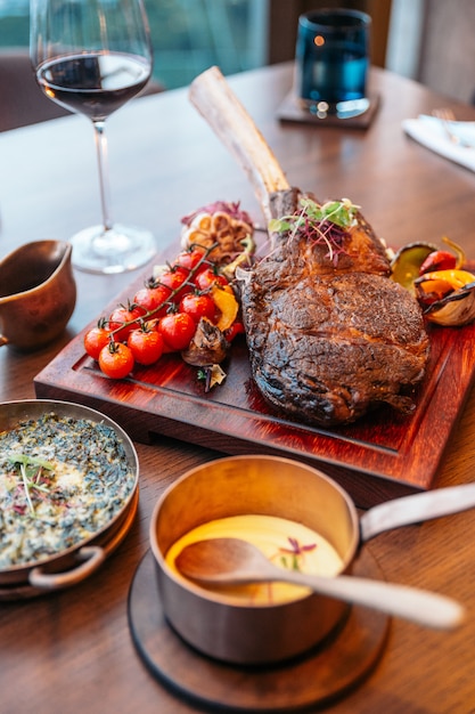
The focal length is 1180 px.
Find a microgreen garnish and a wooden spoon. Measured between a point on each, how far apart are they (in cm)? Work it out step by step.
Microgreen garnish: pixel (319, 222), depth: about 91.1 cm
Wooden spoon: pixel (340, 586), depth: about 64.5 cm
Gap in the image plane: about 22.9 cm
Depth gap = 91.1 - 64.5 = 26.6 cm
Distance = sqrt(gap in the image plane^2 + depth gap^2) = sqrt(22.9^2 + 26.6^2) = 35.1 cm
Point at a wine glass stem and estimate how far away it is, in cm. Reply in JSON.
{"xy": [103, 171], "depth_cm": 103.1}
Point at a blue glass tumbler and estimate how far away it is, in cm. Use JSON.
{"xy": [333, 61], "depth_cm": 125.6}
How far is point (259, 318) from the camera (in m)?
0.858
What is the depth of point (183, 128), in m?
1.298
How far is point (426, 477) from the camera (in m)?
0.779
